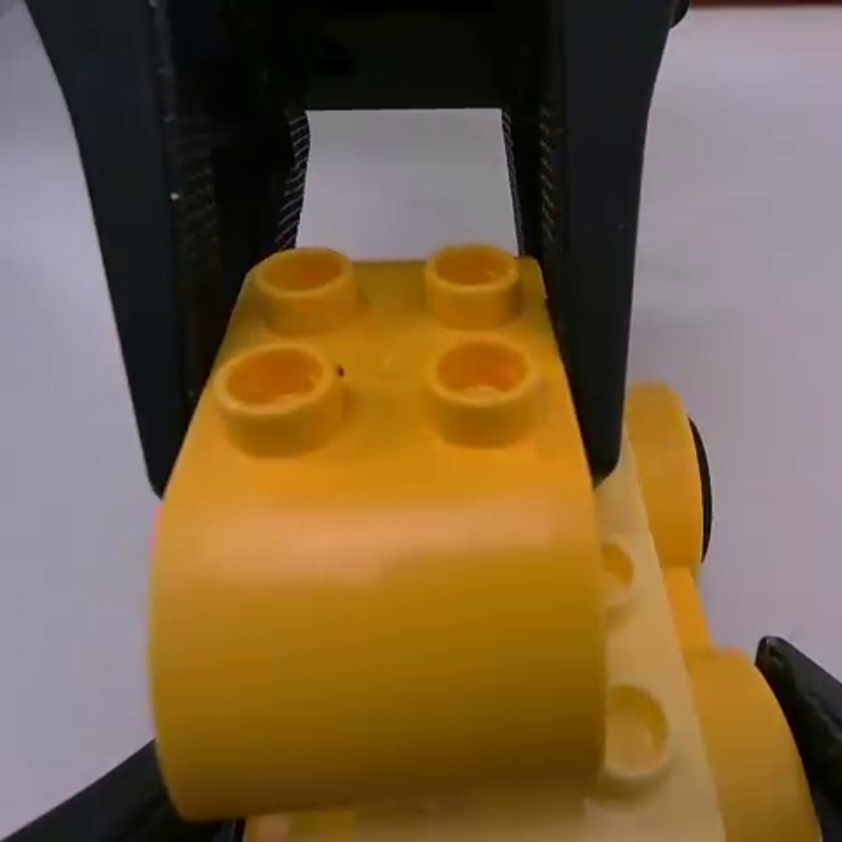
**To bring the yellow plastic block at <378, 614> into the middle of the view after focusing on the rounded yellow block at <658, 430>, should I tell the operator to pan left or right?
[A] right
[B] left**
B

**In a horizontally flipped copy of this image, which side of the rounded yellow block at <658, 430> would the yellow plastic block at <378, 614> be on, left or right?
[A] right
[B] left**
A

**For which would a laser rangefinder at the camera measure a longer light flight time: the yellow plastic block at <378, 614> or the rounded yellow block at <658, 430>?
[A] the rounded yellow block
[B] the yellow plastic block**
A

